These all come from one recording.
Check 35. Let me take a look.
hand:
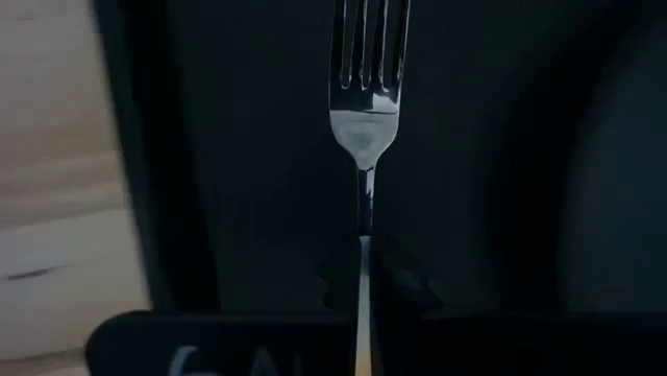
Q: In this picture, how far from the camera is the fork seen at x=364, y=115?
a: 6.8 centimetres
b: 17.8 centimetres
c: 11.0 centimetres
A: c: 11.0 centimetres
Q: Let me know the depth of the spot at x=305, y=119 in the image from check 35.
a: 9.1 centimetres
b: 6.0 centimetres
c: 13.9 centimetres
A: c: 13.9 centimetres
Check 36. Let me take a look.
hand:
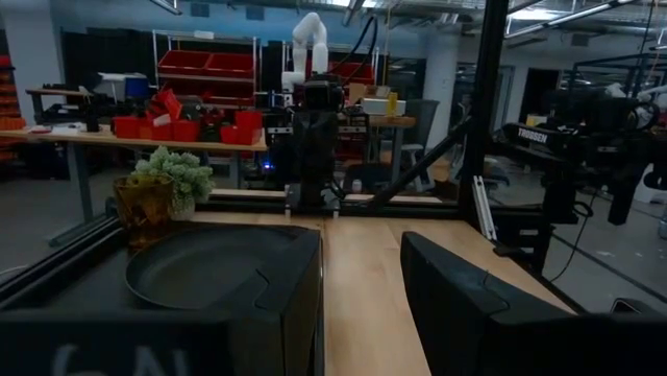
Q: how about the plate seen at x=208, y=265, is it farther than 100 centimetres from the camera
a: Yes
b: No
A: b: No
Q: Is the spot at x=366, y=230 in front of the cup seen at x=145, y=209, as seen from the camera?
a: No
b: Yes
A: a: No
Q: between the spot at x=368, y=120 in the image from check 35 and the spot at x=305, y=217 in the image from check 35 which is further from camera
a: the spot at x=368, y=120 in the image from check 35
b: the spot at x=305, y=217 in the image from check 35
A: b: the spot at x=305, y=217 in the image from check 35
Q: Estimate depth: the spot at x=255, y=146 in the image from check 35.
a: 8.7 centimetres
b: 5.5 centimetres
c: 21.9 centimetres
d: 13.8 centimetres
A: d: 13.8 centimetres
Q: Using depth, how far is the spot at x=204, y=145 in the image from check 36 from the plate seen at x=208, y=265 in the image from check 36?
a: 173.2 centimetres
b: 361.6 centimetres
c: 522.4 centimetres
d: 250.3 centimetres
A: a: 173.2 centimetres
